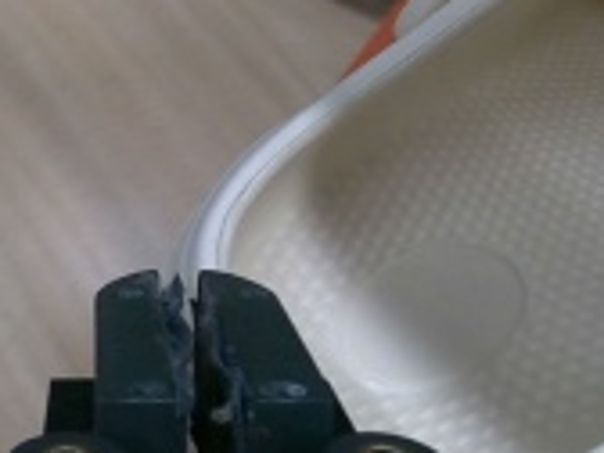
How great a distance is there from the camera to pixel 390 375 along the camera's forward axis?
0.142m

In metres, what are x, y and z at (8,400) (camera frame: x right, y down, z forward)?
(-0.064, 0.038, 0.162)

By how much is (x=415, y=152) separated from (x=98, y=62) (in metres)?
0.113

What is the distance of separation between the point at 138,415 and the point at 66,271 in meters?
0.119

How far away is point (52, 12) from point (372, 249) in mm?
153

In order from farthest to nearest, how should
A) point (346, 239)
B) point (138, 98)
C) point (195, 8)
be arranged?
point (195, 8), point (138, 98), point (346, 239)

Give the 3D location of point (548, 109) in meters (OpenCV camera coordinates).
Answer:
(0.050, -0.024, 0.186)

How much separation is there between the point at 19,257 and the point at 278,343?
120 mm

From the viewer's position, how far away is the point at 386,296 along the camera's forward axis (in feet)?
0.488

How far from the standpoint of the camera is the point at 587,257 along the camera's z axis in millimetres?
150

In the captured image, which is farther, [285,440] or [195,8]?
[195,8]

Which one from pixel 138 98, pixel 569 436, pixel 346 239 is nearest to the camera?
pixel 569 436

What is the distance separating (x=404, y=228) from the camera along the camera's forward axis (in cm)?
15.5

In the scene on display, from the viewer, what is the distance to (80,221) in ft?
0.646

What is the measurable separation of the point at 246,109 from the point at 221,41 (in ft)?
0.103

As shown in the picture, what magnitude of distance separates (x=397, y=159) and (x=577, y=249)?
0.119 feet

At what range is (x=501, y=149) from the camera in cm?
17.6

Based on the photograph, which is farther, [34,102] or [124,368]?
[34,102]

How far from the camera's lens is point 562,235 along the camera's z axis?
156 mm

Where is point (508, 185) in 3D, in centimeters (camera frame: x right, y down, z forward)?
(3.9, -0.8, 16.7)

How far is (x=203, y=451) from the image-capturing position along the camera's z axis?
85 millimetres

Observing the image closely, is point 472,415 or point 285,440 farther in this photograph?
point 472,415

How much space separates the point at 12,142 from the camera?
0.690 feet
